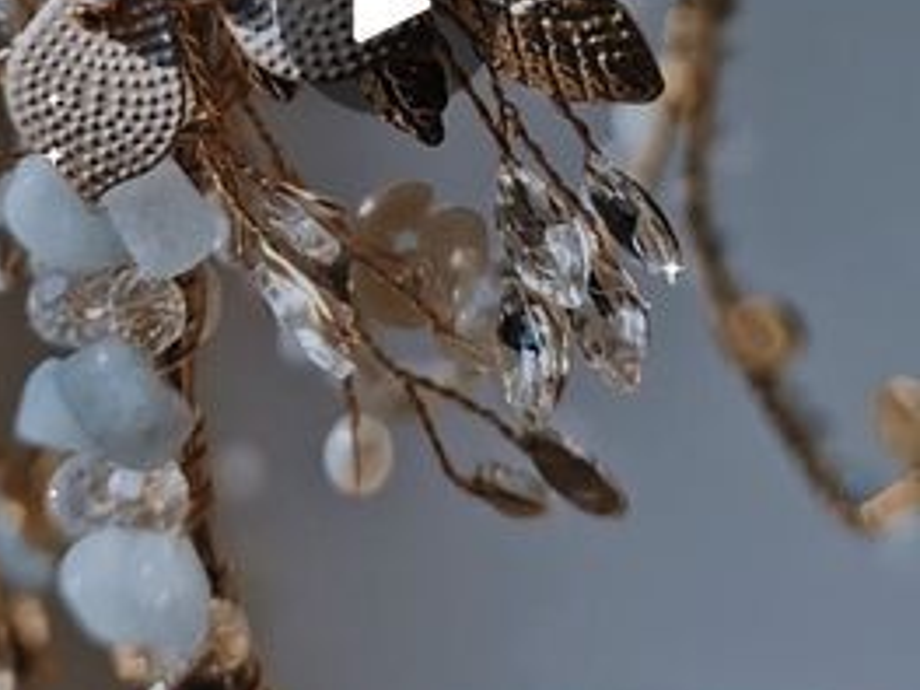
(1) Along whichever side is longest, how long is the crystal bead at pixel <106, 309>?
Solution: About 0.6 inches.
(2) At what distance from the camera does the crystal bead at pixel <106, 309> appear?
Solution: About 12.9 inches.
